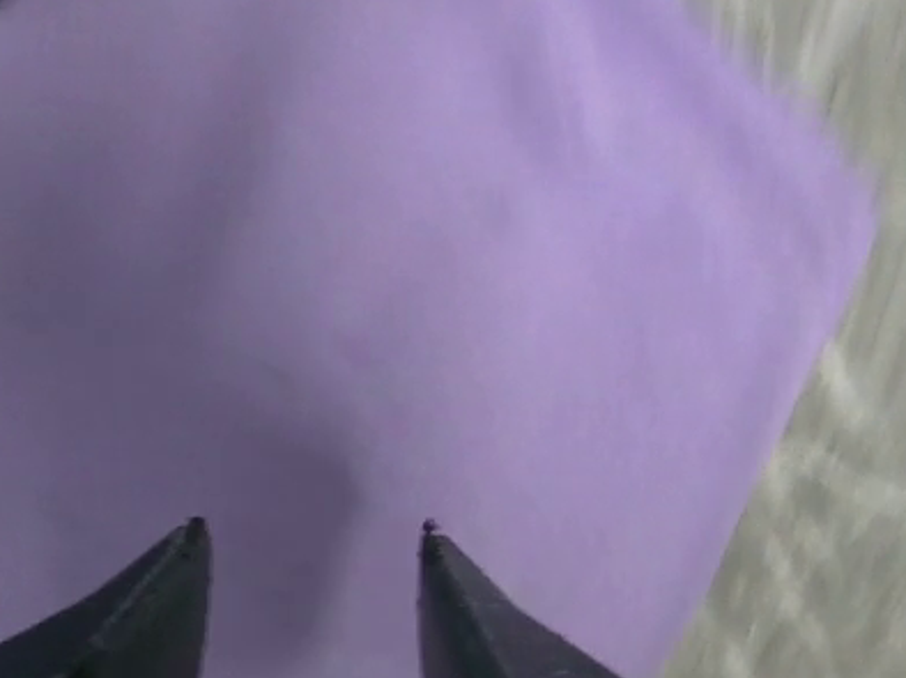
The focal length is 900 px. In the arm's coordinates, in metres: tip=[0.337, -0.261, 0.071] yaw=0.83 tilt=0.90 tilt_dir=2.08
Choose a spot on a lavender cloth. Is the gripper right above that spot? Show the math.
Lavender cloth: at (323, 219)
Spot straight below the gripper: (231, 511)
Offset right in the image: about 0.021 m
Offset up in the image: about 0.066 m
Image right, in the arm's axes = (cos(yaw), sin(yaw)) = (cos(0.83), sin(0.83)) = (0.675, 0.738)
Image up, in the arm's axes = (-sin(yaw), cos(yaw)) = (-0.738, 0.675)
Move = offset right * image right + offset up * image up = 0.021 * (0.675, 0.738) + 0.066 * (-0.738, 0.675) = (-0.035, 0.060) m
Goal = tip + move = (0.337, -0.261) + (-0.035, 0.060) = (0.302, -0.201) m
Distance to move = sqrt((-0.035)^2 + 0.060^2) = 0.069 m
Lined up (within 0.02 m)? 0.069 >= 0.02, so no
